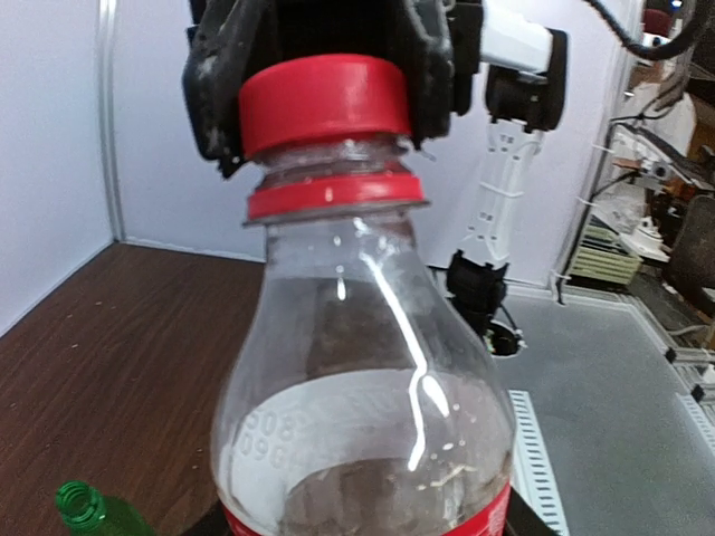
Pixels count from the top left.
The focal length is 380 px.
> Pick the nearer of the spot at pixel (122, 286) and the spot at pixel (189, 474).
The spot at pixel (189, 474)
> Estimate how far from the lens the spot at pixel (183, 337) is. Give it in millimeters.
506mm
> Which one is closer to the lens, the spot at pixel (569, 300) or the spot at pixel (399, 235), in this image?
The spot at pixel (399, 235)
